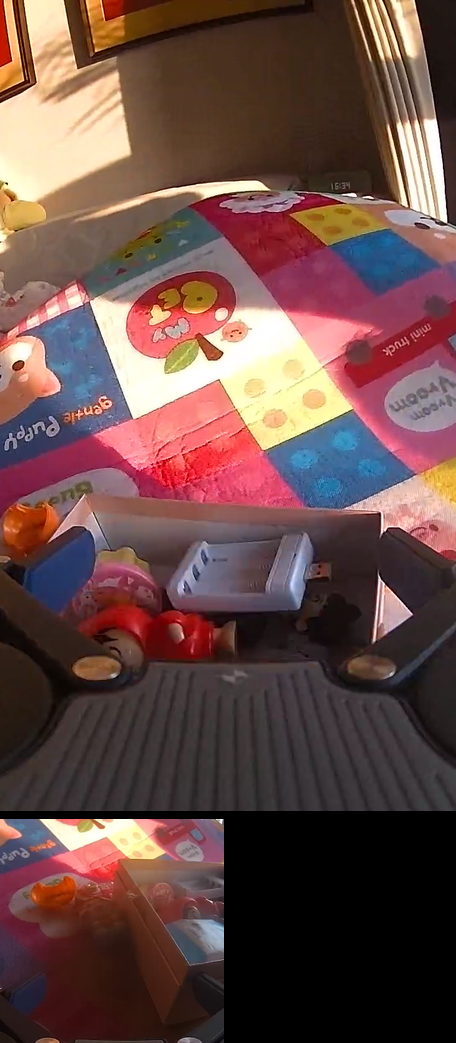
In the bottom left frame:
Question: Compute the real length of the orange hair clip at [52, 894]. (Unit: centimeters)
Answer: 6.0

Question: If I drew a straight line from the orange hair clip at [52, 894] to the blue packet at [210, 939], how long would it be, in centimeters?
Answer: 19.8

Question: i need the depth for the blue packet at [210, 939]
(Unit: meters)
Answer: 0.201

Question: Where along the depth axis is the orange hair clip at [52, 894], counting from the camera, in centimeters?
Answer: 30.0

